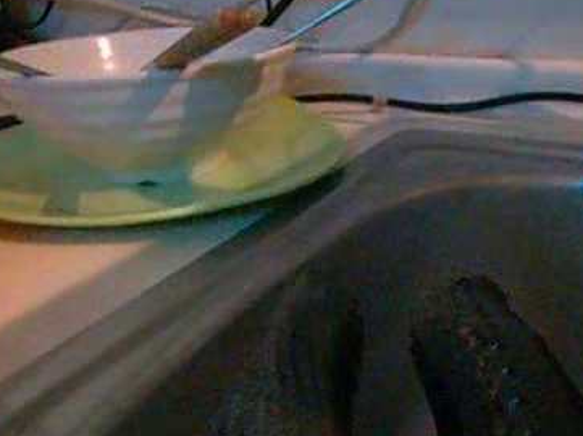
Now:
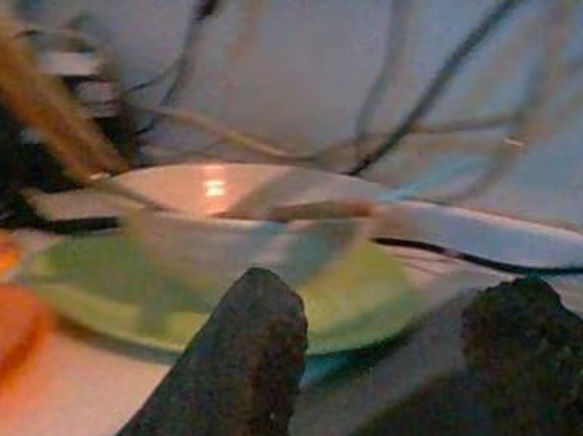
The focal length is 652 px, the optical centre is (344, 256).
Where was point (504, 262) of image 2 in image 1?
[435, 102]
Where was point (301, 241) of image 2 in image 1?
[202, 90]
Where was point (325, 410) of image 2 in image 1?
[254, 262]
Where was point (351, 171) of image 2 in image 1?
[260, 23]
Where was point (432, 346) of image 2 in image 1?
[364, 189]
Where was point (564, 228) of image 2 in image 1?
[493, 57]
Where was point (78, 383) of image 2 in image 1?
out of view
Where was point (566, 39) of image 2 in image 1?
out of view
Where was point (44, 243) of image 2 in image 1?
out of view
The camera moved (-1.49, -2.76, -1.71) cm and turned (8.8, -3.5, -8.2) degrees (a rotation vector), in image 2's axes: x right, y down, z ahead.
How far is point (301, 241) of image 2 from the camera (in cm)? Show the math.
Match in image 1: (202, 90)
Lens distortion: small
Corrected for the turn = (202, 90) rotated by (-8.8, 3.5, 8.2) degrees = (264, 179)
Disparity in y = 179 − 241 = -62 px
Pixels from centre = 179 − 256 = -77 px
Depth = (focal length × move down − pixels from centre × move ahead) / disparity = (652 × (-2.76) − (-77) × (-1.71)) / (-62) = (-1799.52 − 131.67) / (-62) = -1931.19 / (-62) = 31.1 cm
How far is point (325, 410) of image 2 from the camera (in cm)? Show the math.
Match in image 1: (254, 262)
Lens distortion: small
Corrected for the turn = (254, 262) rotated by (-8.8, 3.5, 8.2) degrees = (286, 352)
Disparity in y = 352 − 410 = -58 px
Pixels from centre = 352 − 256 = 96 px
Depth = (focal length × move down − pixels from centre × move ahead) / disparity = (652 × (-2.76) − 96 × (-1.71)) / (-58) = (-1799.52 − (-164.16)) / (-58) = -1635.36 / (-58) = 28.2 cm
